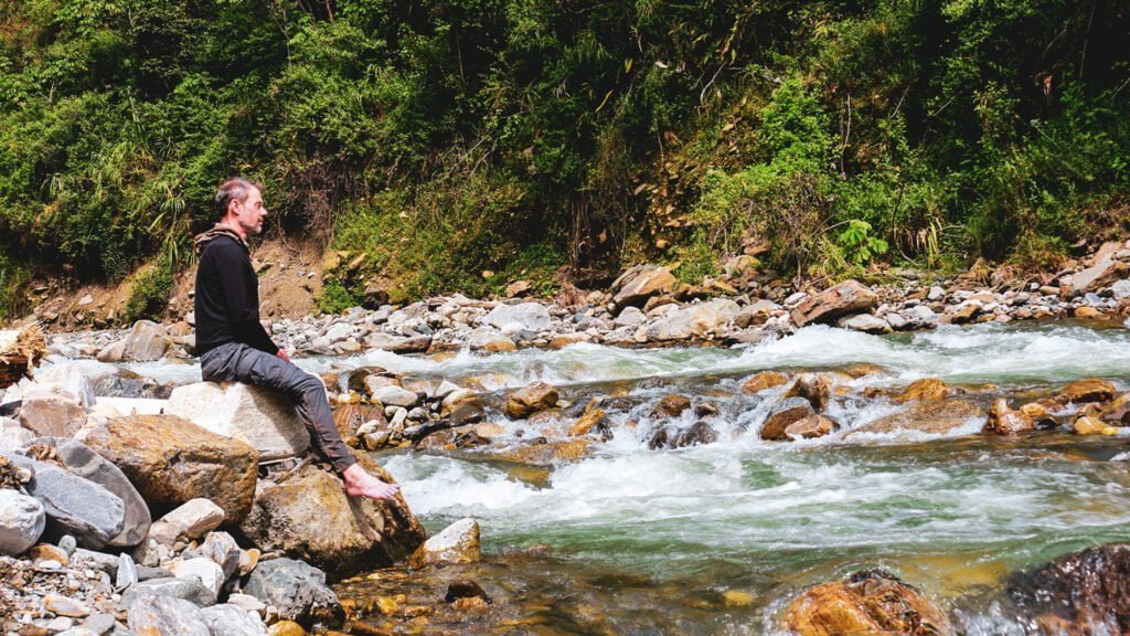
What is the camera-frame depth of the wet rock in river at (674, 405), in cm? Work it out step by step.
Opposite edges: (654, 406), (691, 405)
True span parallel to the image plane ~ 33.3 cm
Span in the image = sqrt((691 - 654)**2 + (406 - 405)**2) = 37 px
Focal length ~ 820 px
Depth = focal length * true span / span in the image = 820 * 33.3 / 37 = 738.0 cm
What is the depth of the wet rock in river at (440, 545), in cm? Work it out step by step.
Opposite edges: (410, 557), (481, 553)
True span parallel to the image plane ~ 36.6 cm
Span in the image = sqrt((481 - 410)**2 + (557 - 553)**2) = 71 px
Depth = focal length * true span / span in the image = 820 * 36.6 / 71 = 422.7 cm
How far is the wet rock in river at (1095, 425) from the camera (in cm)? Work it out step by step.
Opposite edges: (1072, 427), (1118, 428)
True span parallel to the image plane ~ 32.2 cm
Span in the image = sqrt((1118 - 1072)**2 + (428 - 427)**2) = 46 px
Depth = focal length * true span / span in the image = 820 * 32.2 / 46 = 574.0 cm
